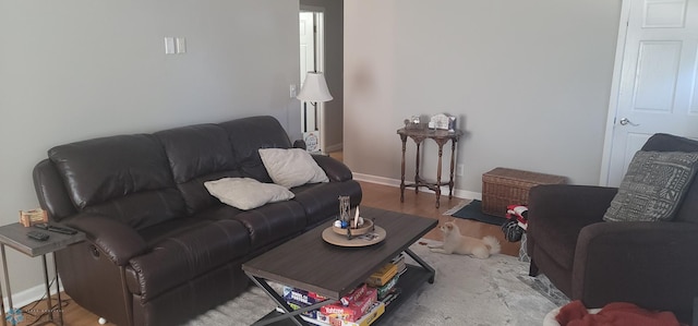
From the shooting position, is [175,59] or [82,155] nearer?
[82,155]

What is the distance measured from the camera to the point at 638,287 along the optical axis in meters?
2.47

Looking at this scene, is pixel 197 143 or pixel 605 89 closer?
pixel 197 143

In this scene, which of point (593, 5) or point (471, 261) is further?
point (593, 5)

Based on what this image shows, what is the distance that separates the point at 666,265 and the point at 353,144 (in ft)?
12.4

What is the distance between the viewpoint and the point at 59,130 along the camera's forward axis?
3.01m

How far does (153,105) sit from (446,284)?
2.34 m

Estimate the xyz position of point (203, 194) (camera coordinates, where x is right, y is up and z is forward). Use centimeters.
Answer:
(-97, -21, 335)

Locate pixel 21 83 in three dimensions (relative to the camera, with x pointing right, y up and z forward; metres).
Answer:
(-1.82, 0.44, 2.80)

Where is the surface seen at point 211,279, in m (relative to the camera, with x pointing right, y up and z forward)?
(-0.75, -0.64, 2.75)

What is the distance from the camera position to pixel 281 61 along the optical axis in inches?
180

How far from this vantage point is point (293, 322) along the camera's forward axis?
2.45 meters

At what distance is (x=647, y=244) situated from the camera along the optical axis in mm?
2422

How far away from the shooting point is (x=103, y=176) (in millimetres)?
2877

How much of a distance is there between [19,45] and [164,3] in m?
1.02

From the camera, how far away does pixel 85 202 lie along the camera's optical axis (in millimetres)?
2773

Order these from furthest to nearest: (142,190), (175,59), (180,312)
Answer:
(175,59), (142,190), (180,312)

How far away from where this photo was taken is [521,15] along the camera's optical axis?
15.0ft

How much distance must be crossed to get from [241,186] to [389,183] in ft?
8.60

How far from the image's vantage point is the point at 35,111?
114 inches

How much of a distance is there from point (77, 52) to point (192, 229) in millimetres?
1322

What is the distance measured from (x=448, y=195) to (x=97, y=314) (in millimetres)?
3433

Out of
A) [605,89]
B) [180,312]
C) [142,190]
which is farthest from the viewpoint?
[605,89]
